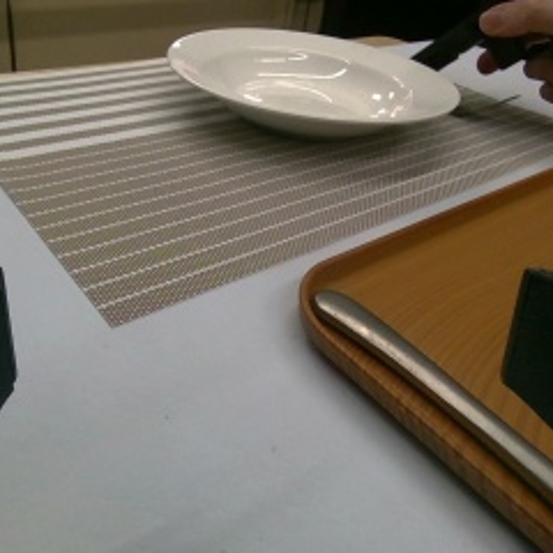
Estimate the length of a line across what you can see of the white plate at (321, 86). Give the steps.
Physical size ≈ 19.5 cm
Edge pixels: (169, 60), (451, 110)
Apparent size = √((451 − 169)² + (110 − 60)²) = 286 px
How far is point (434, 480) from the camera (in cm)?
15.4
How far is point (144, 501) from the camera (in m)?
0.141
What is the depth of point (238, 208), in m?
0.269
